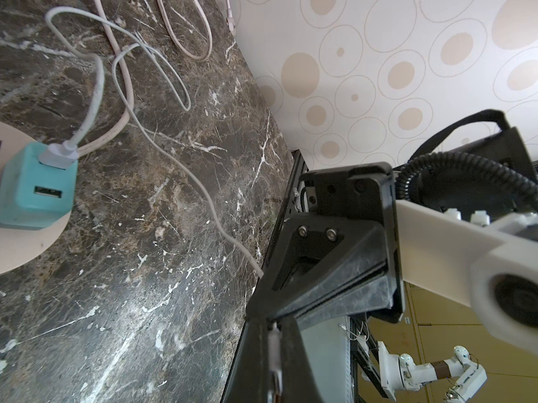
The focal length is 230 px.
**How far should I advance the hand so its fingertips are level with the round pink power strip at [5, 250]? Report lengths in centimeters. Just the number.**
5.3

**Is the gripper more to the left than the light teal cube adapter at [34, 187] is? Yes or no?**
no

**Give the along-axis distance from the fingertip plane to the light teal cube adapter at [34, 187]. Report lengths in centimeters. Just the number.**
5.5

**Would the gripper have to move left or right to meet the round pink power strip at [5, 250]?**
left

